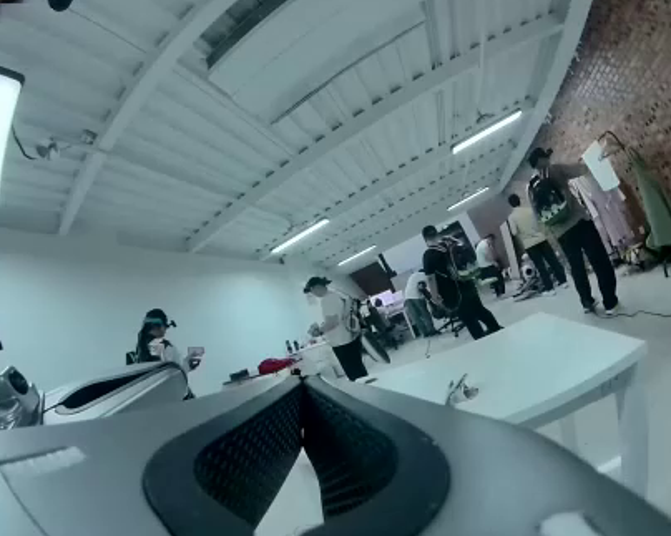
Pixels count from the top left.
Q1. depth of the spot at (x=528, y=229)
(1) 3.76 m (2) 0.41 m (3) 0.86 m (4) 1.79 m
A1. 1

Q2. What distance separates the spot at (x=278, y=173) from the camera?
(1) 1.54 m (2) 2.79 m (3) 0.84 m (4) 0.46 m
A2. 2

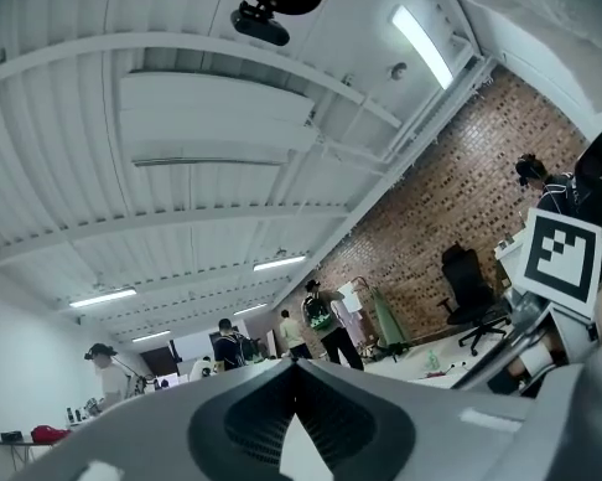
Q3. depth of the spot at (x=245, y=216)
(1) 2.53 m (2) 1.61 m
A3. 1

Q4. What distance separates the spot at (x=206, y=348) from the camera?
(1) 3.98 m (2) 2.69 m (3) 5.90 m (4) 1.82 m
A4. 1

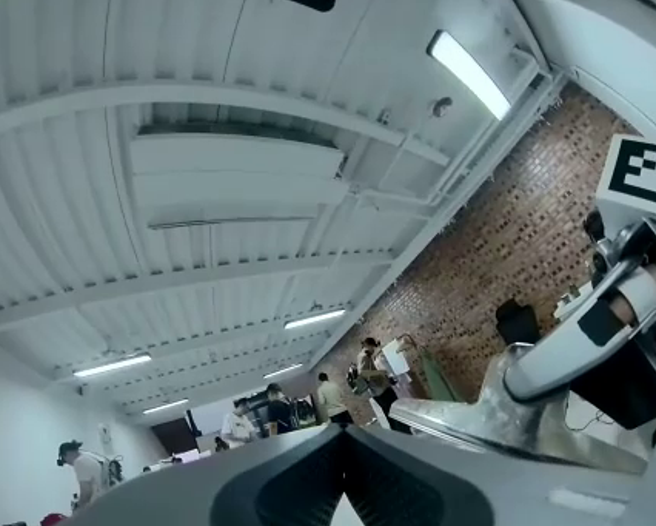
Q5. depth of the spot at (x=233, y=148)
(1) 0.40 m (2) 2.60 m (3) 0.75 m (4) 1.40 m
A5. 4

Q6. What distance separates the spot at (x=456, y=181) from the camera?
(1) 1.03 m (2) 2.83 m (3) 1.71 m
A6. 2

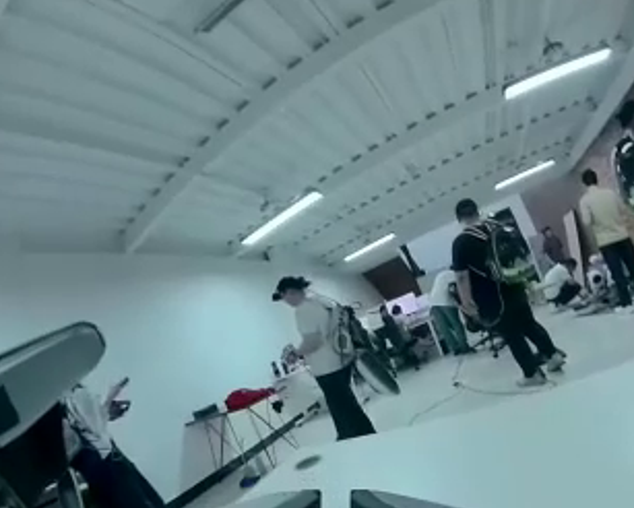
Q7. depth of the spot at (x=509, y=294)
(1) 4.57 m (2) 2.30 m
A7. 2

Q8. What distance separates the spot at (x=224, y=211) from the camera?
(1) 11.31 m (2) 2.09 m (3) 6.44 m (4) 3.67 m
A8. 4

